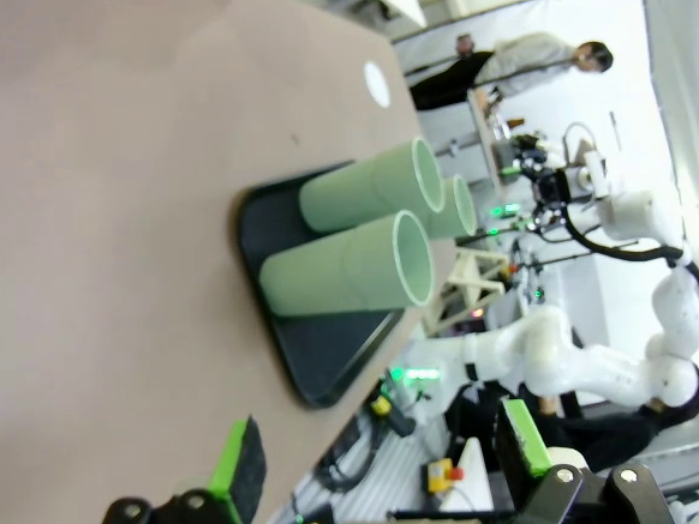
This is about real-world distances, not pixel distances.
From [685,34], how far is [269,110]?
3878 mm

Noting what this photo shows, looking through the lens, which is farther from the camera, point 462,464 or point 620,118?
point 620,118

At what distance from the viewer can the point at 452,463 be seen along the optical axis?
1.119 m

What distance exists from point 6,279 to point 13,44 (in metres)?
0.182

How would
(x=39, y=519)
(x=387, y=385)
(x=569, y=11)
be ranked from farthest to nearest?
(x=569, y=11) > (x=387, y=385) > (x=39, y=519)

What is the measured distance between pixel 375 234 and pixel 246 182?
0.549 ft

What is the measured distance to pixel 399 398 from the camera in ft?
3.172

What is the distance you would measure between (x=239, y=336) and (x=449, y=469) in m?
0.860

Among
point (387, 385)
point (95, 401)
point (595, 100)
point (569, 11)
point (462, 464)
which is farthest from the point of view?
point (595, 100)

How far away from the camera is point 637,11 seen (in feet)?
7.221

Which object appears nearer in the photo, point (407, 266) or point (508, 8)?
point (407, 266)

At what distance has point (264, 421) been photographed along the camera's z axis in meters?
0.410

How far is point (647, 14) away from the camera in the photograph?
86.83 inches

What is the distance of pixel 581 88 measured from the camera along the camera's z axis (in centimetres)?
274.0

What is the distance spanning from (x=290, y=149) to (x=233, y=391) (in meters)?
0.306

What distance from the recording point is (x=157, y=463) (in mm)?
296

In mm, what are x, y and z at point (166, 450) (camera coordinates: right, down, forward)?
(-145, 150, 306)

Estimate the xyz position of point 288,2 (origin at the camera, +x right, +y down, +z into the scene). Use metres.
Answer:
(-0.094, -0.410, 0.605)

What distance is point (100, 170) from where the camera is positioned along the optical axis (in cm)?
30.1

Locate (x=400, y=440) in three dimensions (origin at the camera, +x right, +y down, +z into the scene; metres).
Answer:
(0.121, 0.420, 0.969)

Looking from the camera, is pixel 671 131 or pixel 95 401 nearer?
pixel 95 401

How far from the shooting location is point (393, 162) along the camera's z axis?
45.8 centimetres

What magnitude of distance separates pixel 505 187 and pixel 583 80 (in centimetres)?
137.8
